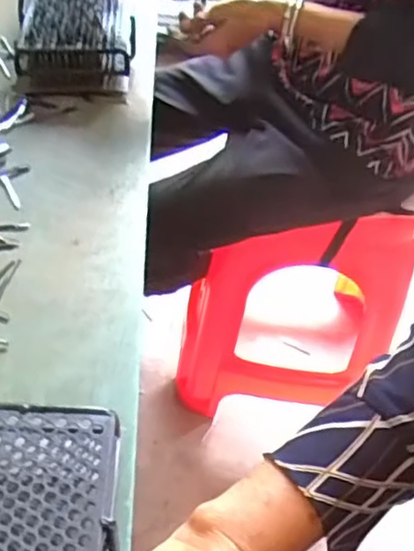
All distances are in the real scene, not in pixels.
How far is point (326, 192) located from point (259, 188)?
9.0cm

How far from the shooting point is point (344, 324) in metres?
1.462

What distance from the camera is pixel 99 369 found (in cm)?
56.8

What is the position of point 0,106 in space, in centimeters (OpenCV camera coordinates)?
(-28.2, -22.8, 88.8)

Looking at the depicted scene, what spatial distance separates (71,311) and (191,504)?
62.3 cm

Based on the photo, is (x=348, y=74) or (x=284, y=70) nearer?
(x=348, y=74)

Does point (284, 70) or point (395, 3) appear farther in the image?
point (284, 70)

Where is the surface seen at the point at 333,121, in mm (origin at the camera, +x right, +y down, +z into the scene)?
(165, -200, 919)

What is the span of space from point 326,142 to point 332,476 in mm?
646

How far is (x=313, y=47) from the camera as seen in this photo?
36.14 inches

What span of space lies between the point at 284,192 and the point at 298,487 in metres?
0.606

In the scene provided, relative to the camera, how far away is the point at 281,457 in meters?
0.359

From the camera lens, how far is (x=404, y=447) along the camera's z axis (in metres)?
0.359

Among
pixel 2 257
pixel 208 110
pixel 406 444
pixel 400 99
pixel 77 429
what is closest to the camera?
pixel 406 444

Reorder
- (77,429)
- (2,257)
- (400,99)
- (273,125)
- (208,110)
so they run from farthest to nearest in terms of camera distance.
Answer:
(208,110) → (273,125) → (400,99) → (2,257) → (77,429)

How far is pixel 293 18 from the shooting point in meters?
0.852

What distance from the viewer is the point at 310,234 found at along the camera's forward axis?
96.8 cm

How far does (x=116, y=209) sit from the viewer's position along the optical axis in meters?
0.740

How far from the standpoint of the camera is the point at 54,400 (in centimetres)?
53.2

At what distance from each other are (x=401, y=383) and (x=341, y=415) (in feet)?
0.127

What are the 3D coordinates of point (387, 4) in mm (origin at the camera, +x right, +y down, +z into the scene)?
(216, -326, 876)

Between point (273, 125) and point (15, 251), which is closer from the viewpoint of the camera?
point (15, 251)

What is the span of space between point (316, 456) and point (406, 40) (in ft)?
2.097
